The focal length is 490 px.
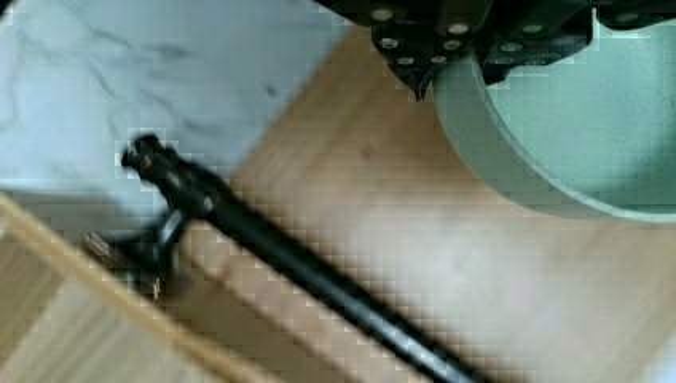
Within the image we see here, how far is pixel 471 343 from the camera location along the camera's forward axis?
31.2 centimetres

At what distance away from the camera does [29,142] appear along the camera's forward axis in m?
0.35

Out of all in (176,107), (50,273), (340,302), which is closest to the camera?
(340,302)

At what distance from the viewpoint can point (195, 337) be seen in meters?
0.23

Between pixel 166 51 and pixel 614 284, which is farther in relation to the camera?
pixel 166 51

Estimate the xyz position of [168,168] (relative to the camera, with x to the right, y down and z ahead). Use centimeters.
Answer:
(-9.0, -0.9, 25.0)

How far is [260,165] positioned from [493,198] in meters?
0.15

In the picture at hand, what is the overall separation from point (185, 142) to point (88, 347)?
0.14 metres

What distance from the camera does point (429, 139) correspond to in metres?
0.32

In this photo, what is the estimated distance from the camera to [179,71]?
35.0 cm

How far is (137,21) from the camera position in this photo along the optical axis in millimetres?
355

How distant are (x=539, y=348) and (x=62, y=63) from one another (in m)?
0.38

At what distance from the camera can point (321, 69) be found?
322mm

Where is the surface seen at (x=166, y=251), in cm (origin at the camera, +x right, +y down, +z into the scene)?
(-9.2, 3.3, 25.4)

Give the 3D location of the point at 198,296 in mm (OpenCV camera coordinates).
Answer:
(-82, 61, 275)

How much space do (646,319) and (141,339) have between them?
12.42 inches

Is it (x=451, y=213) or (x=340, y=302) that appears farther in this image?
(x=451, y=213)

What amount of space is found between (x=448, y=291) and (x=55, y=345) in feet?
0.83

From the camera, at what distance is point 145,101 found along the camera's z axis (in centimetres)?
35.0

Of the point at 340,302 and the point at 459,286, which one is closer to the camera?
the point at 340,302

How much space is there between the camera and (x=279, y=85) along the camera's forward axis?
0.34 meters

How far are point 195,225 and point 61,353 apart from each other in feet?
0.38

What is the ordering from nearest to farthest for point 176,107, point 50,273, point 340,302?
point 340,302, point 50,273, point 176,107
